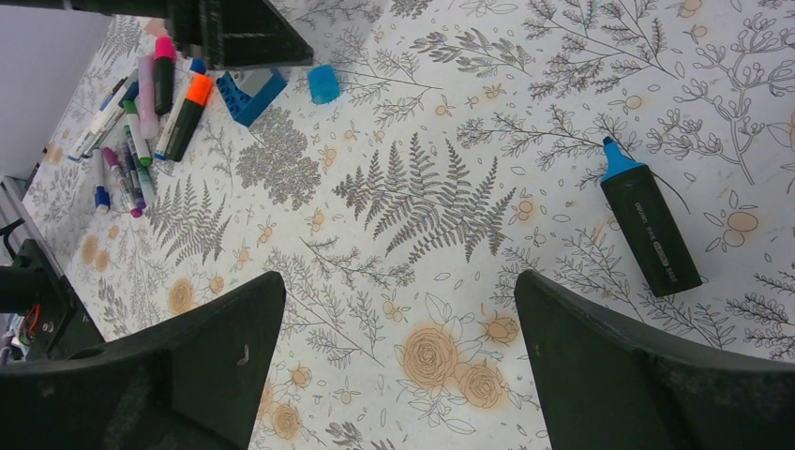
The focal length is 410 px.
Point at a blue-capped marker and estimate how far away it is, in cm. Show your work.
Pixel: (630, 189)
Endpoints: (606, 137), (679, 292)
Apparent span = √((679 - 606)² + (292 - 137)²) = 171 px
Physical span ≈ 9.9 cm
Distance = focal length · physical span / apparent span = 410 · 9.9 / 171 = 23.7 cm
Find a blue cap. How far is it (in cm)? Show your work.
Pixel: (323, 86)
Endpoints: (318, 66), (328, 101)
Apparent span = √((328 - 318)² + (101 - 66)²) = 36 px
Physical span ≈ 3.3 cm
Distance = focal length · physical span / apparent span = 410 · 3.3 / 36 = 37.6 cm
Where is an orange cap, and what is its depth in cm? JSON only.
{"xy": [202, 83], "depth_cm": 46.7}
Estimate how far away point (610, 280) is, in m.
0.243
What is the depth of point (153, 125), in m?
0.508
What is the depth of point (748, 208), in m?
0.219
